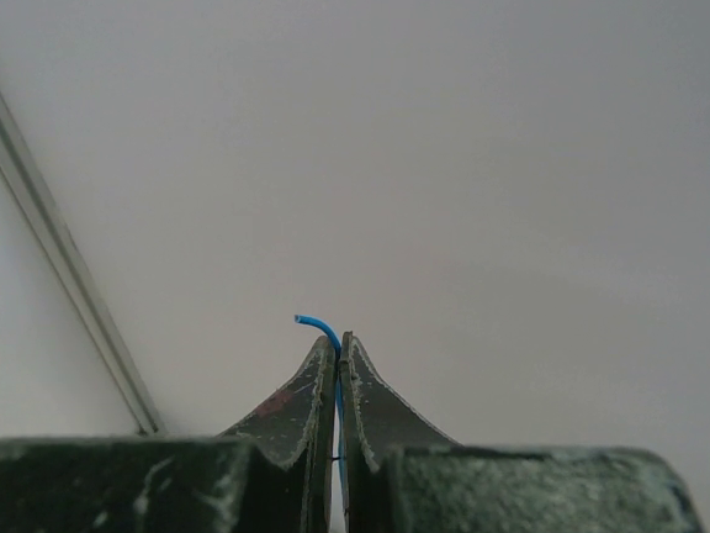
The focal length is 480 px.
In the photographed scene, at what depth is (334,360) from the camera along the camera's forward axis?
0.121m

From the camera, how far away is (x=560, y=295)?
1.253 ft

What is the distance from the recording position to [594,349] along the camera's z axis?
0.390m

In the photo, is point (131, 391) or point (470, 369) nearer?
point (470, 369)

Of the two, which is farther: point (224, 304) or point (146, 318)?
point (146, 318)

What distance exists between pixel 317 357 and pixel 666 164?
287mm

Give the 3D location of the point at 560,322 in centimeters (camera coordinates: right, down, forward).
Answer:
(16.7, 4.6, 39.3)

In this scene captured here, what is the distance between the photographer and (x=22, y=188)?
55.2 cm

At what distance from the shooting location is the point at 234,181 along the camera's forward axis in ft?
1.516

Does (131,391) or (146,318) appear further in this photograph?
(131,391)

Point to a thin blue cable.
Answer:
(324, 330)

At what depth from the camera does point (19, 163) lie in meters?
0.540

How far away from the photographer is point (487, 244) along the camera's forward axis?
0.389 m

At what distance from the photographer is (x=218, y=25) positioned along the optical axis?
384 mm

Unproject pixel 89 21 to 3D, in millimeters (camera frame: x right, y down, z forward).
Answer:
(-233, -215, 423)

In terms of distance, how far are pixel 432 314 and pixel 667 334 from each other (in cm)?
18.7

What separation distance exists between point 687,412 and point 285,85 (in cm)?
41.6

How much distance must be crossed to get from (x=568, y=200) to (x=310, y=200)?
216 millimetres
